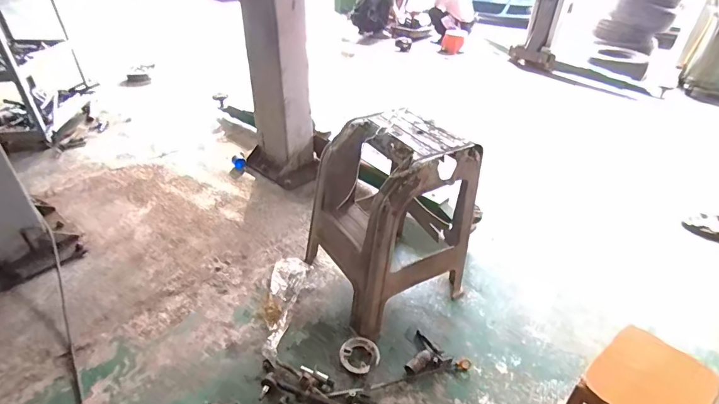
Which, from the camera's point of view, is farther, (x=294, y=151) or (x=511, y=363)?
(x=294, y=151)

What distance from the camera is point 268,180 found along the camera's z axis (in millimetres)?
2126

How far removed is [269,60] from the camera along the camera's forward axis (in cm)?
191.1

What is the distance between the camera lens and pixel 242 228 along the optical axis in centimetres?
177.4

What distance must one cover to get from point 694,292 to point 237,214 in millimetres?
2081

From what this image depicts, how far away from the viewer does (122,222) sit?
1.76 meters

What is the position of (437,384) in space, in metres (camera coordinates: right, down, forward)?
(0.235, 0.552, 1.197)

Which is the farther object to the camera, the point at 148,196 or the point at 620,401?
the point at 148,196

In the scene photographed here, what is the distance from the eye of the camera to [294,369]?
1.20 meters

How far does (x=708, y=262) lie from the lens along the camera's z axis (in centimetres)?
195.2

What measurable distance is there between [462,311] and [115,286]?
1.24m

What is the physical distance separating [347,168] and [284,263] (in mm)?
534

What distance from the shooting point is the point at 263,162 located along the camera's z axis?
2.21 metres

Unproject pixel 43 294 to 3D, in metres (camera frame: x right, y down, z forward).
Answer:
(-1.087, 0.317, 1.363)

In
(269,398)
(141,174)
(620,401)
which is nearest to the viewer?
(620,401)

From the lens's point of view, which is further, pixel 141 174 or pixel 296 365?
pixel 141 174

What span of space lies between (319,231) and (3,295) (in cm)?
107.1

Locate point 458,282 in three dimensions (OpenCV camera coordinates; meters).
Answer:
(0.369, 0.298, 1.474)

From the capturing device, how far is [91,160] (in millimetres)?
2193

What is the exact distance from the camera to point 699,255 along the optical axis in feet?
6.48

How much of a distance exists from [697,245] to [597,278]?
72.6cm

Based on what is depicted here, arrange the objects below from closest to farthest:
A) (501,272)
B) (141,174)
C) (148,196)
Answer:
(501,272) → (148,196) → (141,174)

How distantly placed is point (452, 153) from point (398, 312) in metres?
0.60
